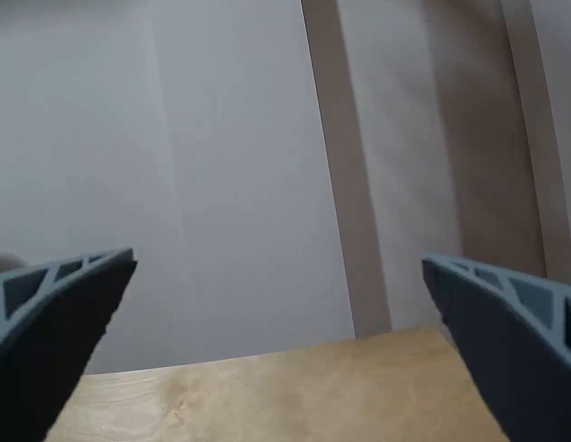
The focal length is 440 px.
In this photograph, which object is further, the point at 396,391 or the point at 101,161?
the point at 101,161

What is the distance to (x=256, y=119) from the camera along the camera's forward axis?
1.380m

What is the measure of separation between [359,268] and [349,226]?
0.155m

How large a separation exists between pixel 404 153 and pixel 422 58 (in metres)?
0.364

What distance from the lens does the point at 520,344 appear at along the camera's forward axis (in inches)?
3.24

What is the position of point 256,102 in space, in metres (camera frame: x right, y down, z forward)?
(-0.091, -0.366, 1.371)

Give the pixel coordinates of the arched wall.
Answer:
(235, 61)

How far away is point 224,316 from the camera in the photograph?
4.839ft

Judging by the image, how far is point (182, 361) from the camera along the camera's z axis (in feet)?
5.478

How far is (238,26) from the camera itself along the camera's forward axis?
133.1 centimetres

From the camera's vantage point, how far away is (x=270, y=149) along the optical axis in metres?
1.396

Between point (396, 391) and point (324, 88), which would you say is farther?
point (324, 88)

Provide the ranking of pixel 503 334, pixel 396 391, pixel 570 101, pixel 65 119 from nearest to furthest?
pixel 503 334 → pixel 396 391 → pixel 570 101 → pixel 65 119

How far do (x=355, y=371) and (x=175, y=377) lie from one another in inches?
9.20

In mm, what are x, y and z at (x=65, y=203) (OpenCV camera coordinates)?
(-803, -46, 1578)

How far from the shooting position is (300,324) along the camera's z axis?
148.7 cm

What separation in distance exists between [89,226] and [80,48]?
0.659 metres

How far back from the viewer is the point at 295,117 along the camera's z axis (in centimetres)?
138.3
